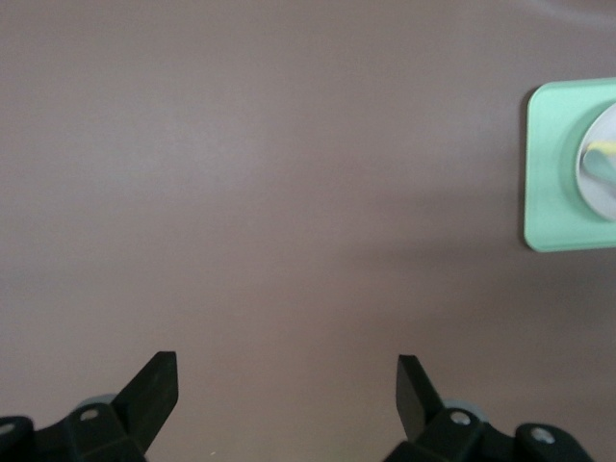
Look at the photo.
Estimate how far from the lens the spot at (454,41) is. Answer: approx. 22.5 inches
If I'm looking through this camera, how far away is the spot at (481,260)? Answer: approx. 24.8 inches
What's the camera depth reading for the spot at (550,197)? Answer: approx. 24.0 inches
